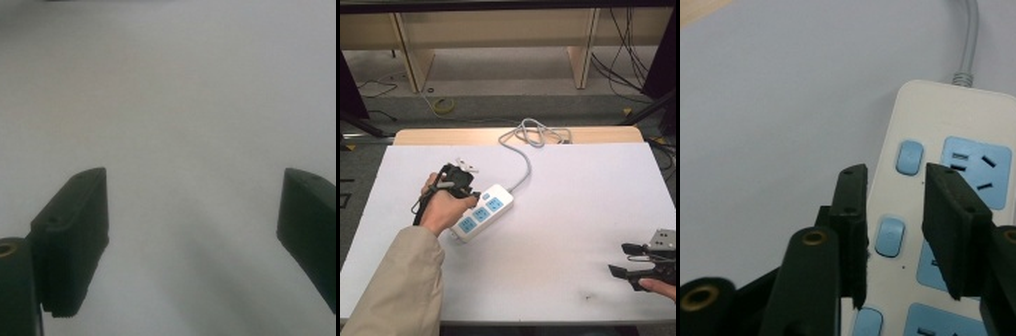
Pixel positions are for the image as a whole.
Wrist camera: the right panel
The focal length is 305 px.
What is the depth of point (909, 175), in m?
0.16
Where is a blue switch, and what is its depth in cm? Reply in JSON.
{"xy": [889, 235], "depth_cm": 14.6}
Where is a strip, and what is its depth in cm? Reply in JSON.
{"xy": [956, 140], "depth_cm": 16.1}
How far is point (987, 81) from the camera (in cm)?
20.8
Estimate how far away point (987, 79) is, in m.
0.21
